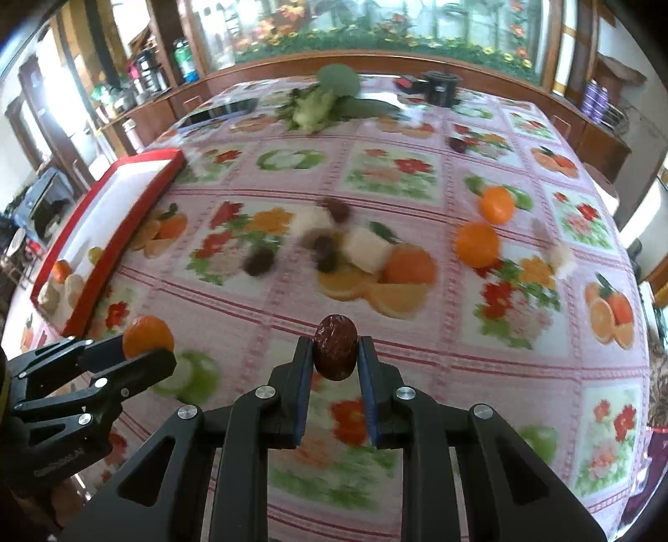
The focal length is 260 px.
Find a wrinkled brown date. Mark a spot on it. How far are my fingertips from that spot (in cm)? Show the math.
Where the fingertips would meet: pixel (333, 348), depth ≈ 12.9 cm
Wrinkled brown date: pixel (335, 339), depth ≈ 11.4 cm
Forward = object depth − fingertip depth = 11.4 − 12.9 = -1.5 cm
Right of the fingertips ≈ 0.0 cm
Down from the fingertips ≈ -0.9 cm
Distance = √(forward² + right² + down²) = √((-1.5)² + 0.0² + (-0.9)²) = 1.7 cm
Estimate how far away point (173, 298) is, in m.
0.189
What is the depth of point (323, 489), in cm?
11.0
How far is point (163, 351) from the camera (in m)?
0.115
